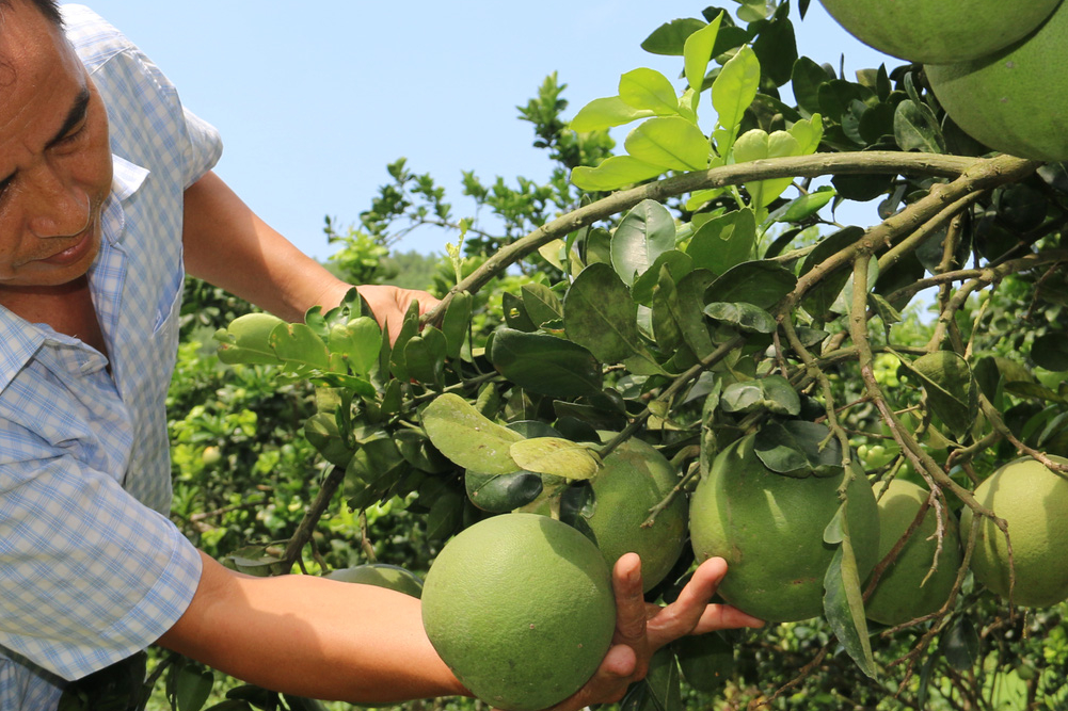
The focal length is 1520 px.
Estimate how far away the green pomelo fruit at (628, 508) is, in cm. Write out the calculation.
Opposite edges: (644, 443), (645, 589)
Real size ≈ 12.0 cm
Size in the image = √((645 − 644)² + (589 − 443)²) = 146 px
Depth = focal length × real size / size in the image = 1520 × 12.0 / 146 = 124.9 cm
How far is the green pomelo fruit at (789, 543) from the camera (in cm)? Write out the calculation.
Opposite edges: (689, 530), (879, 530)
Real size ≈ 14.7 cm
Size in the image = 879 − 689 = 190 px
Depth = focal length × real size / size in the image = 1520 × 14.7 / 190 = 117.6 cm
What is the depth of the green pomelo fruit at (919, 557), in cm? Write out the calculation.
Opposite edges: (910, 480), (889, 625)
Real size ≈ 12.4 cm
Size in the image = √((910 − 889)² + (625 − 480)²) = 147 px
Depth = focal length × real size / size in the image = 1520 × 12.4 / 147 = 128.2 cm
